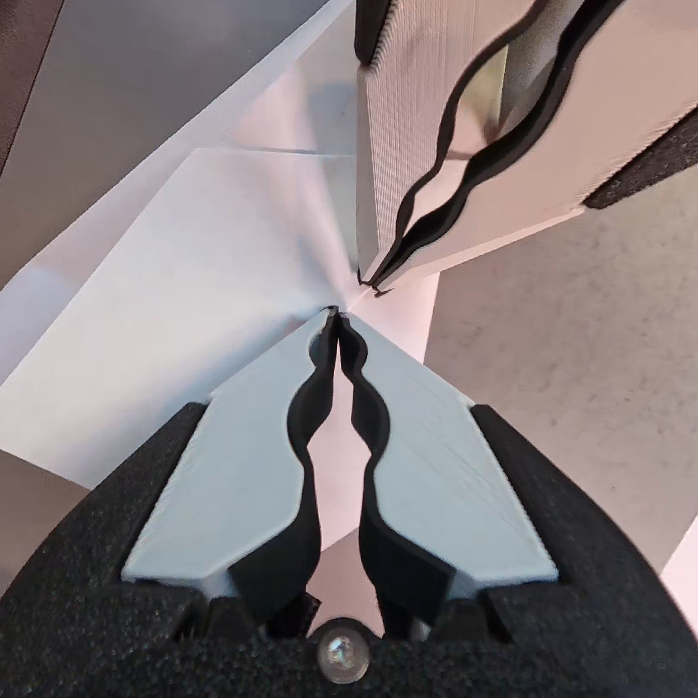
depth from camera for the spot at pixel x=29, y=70 0.148 meters
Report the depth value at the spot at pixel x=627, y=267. 0.171 meters
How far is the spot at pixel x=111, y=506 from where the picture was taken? 0.072 meters
